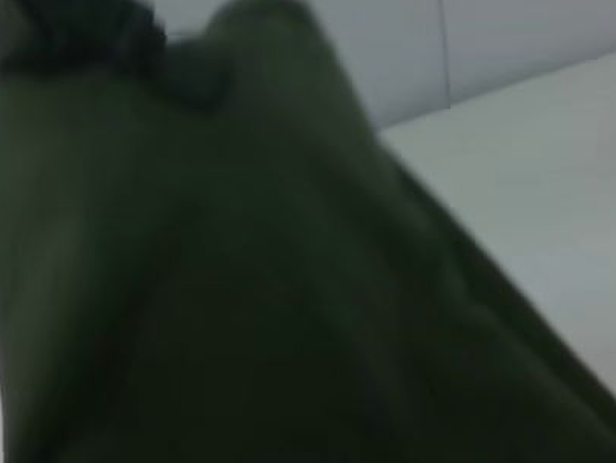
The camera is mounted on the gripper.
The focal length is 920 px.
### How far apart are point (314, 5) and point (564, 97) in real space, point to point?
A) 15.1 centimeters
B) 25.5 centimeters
B)

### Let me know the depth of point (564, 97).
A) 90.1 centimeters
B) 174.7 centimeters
A)

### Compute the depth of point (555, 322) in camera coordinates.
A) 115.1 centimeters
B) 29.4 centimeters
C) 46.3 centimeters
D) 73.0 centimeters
C)

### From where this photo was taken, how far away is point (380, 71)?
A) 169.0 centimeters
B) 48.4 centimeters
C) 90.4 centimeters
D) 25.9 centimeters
C)

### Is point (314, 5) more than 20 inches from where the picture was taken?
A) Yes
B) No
A)

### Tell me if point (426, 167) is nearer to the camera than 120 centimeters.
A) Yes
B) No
A)

